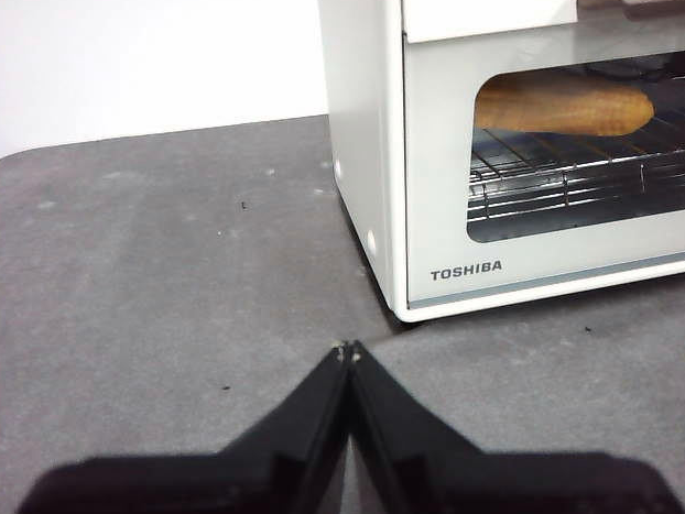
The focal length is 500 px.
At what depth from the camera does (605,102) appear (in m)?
0.28

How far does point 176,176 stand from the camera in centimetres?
56.4

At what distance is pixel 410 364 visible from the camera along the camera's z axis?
0.29 meters

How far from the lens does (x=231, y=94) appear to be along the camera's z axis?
0.70 m

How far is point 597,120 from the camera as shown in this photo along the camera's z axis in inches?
10.94

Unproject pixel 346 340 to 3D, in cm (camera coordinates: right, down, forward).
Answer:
(0.2, 5.2, 31.1)

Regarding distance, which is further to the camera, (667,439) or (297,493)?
(667,439)

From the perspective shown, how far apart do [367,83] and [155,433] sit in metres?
0.21

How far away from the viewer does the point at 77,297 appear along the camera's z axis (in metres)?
0.38

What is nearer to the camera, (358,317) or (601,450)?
(601,450)

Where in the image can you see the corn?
(564, 106)

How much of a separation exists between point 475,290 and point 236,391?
0.483ft

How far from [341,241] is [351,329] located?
0.11m

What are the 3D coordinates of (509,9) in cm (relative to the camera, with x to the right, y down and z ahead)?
(6.8, -10.0, 20.3)

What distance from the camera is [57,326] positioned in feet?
1.14

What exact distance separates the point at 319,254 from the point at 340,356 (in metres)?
0.28

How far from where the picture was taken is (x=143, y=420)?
0.27 meters

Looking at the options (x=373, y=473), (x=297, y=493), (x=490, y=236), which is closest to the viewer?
(x=297, y=493)
